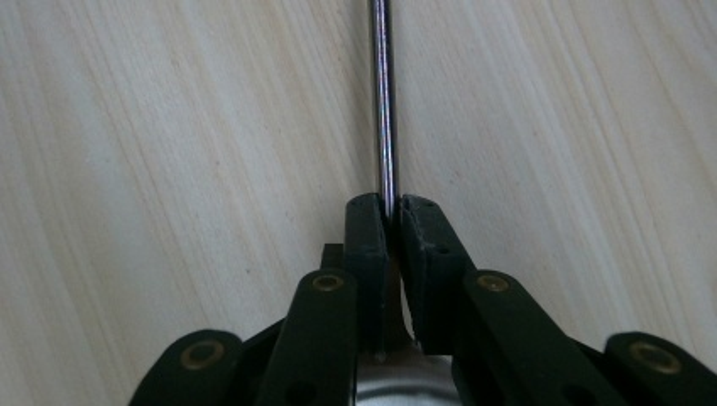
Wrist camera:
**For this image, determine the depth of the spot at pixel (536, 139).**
It's 12.3 centimetres away.

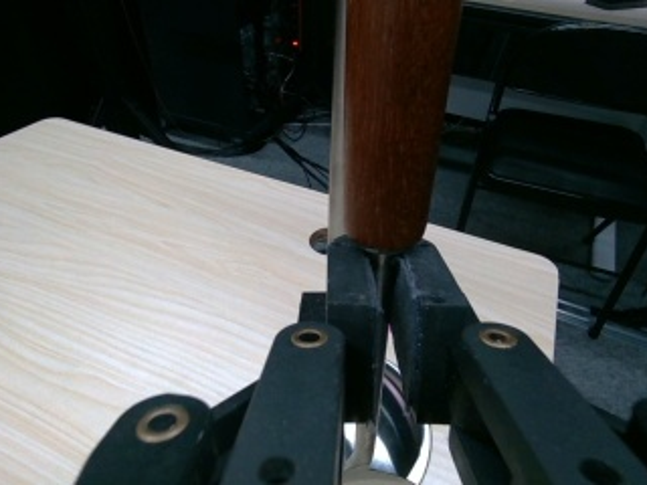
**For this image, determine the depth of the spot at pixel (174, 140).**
It's 184.5 centimetres away.

